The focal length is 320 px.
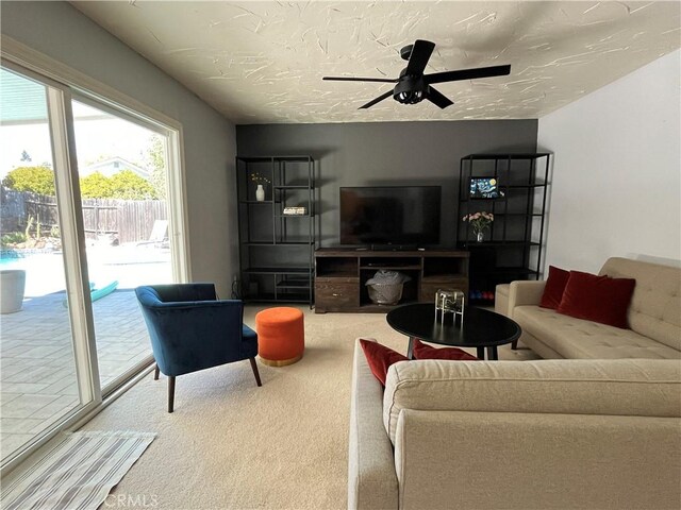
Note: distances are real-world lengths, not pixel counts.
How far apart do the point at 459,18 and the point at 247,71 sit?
1.68 metres

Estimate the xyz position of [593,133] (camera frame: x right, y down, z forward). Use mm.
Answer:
(2526, -1218, 3248)

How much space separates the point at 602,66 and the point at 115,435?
434cm

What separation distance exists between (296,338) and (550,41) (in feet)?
9.41

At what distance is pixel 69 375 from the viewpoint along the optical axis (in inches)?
80.1

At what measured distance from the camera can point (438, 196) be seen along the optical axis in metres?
4.08

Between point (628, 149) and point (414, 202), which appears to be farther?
point (414, 202)

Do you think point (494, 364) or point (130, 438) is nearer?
point (494, 364)

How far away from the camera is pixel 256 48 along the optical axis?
2330 mm

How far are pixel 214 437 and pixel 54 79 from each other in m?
2.18

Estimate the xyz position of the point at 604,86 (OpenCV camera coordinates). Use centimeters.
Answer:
(248, -158, 305)

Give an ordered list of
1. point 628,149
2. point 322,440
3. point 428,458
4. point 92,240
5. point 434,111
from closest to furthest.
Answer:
1. point 428,458
2. point 322,440
3. point 92,240
4. point 628,149
5. point 434,111

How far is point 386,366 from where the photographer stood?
3.99ft

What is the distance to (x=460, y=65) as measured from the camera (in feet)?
8.68

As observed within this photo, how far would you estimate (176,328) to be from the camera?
2.02 m

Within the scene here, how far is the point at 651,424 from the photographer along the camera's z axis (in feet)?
2.81

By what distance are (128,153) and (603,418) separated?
3265 mm

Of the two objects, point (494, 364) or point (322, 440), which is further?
point (322, 440)

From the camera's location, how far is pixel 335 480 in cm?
154

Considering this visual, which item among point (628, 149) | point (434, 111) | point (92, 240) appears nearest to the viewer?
point (92, 240)

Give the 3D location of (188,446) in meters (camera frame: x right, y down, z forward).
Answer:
(-0.82, 1.04, 1.77)

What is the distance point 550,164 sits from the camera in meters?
4.05

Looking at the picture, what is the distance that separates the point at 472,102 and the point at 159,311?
11.9 feet
